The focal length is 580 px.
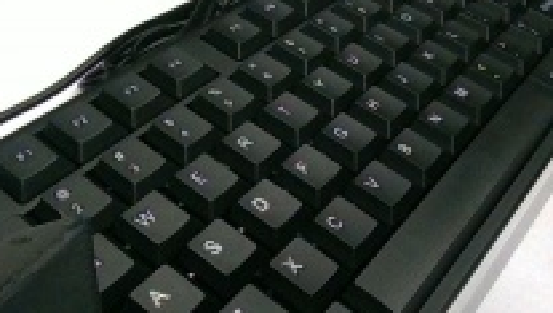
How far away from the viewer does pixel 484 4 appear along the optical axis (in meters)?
0.243

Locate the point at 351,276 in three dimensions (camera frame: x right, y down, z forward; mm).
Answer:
(20, 32, 152)

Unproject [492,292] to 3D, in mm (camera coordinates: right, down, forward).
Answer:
(65, 41, 167)

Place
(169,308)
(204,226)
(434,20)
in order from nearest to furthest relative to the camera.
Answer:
(169,308) → (204,226) → (434,20)

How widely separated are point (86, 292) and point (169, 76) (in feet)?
0.390

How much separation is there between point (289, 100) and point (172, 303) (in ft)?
0.262

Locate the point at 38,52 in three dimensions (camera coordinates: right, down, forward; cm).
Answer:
(-9.1, -4.0, 23.6)

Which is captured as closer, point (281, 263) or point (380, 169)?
point (281, 263)

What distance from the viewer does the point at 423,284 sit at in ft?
0.486

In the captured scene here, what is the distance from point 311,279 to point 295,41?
0.323 ft

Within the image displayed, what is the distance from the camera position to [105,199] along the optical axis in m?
0.158

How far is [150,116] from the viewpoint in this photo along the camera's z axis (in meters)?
0.185

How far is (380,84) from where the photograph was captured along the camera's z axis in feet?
0.663

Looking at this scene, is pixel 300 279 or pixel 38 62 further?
pixel 38 62

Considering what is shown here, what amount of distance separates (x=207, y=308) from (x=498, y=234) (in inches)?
3.45

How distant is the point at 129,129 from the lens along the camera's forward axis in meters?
0.182

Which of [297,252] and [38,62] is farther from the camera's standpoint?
[38,62]

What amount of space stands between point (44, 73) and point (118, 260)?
10.9 centimetres

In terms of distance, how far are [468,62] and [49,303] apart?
185mm

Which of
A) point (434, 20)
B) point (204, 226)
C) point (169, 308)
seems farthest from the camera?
point (434, 20)

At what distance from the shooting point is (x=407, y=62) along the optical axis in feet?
0.693

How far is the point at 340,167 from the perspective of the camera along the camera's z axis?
0.172m

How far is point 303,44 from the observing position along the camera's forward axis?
0.211m
